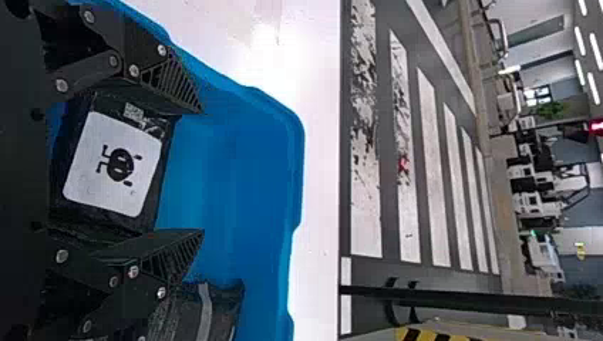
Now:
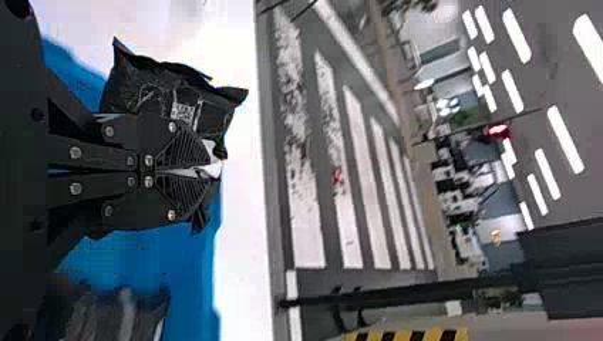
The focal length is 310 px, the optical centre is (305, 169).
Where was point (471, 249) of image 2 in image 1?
[546, 258]
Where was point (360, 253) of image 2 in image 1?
[419, 248]
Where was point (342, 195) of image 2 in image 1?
[405, 185]
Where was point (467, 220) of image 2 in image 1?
[544, 226]
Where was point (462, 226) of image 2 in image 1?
[538, 232]
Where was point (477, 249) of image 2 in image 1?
[553, 259]
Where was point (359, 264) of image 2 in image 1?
[416, 259]
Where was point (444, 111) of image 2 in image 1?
[531, 102]
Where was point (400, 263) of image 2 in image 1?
[461, 263]
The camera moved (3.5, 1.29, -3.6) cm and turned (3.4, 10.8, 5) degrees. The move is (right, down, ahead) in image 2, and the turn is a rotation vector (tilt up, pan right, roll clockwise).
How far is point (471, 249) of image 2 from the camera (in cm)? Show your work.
Match in image 1: (546, 258)
Lens distortion: small
Corrected for the turn = (546, 258) rotated by (-3.4, -10.8, -5) degrees = (473, 250)
Disparity in x = 473 − 471 = 2 px, too small to triangulate
Depth by eye ≈ 737.4 cm
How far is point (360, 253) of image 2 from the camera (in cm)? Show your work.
Match in image 1: (419, 248)
Lens distortion: small
Corrected for the turn = (419, 248) rotated by (-3.4, -10.8, -5) degrees = (364, 256)
Disparity in x = 364 − 360 = 4 px, too small to triangulate
Depth by eye ≈ 290.1 cm
